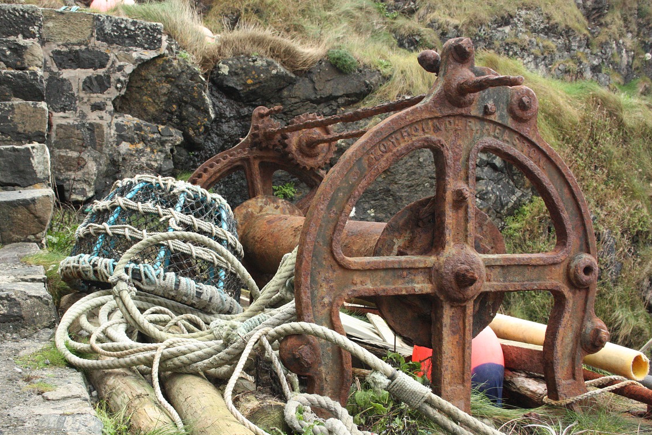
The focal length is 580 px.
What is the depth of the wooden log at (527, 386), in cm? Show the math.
Edges: (503, 388), (546, 388)
Real size ~ 17.0 cm
Size in the image = 546 - 503 = 43 px
Depth = focal length * real size / size in the image = 580 * 17.0 / 43 = 229.3 cm
